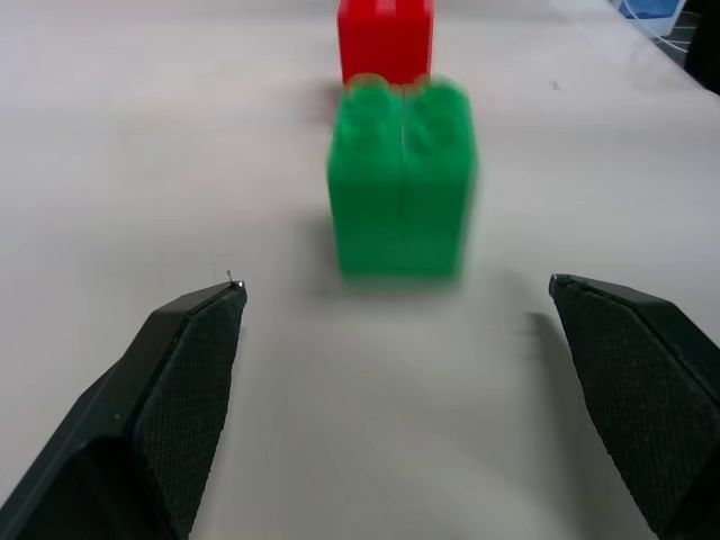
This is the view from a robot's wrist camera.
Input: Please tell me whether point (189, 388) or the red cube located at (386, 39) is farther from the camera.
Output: The red cube located at (386, 39)
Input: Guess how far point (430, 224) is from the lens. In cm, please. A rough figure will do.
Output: 10 cm
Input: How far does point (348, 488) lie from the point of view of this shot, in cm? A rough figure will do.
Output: 8 cm
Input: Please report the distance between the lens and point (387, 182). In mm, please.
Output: 90 mm
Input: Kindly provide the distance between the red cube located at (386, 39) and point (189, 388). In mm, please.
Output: 123 mm
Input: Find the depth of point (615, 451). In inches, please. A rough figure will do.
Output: 3 in
